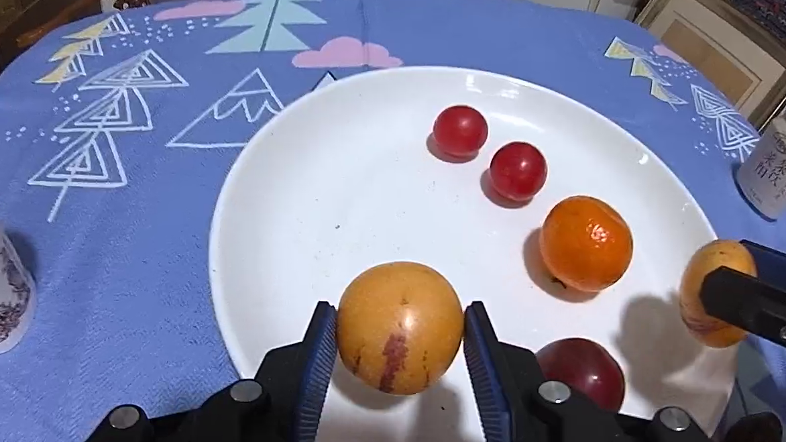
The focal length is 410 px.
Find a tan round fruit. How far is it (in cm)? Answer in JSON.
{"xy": [399, 314], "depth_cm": 10.8}
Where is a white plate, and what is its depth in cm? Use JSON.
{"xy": [336, 190], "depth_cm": 20.6}
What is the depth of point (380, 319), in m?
0.107
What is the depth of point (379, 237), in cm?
19.5
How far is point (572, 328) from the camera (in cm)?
17.4
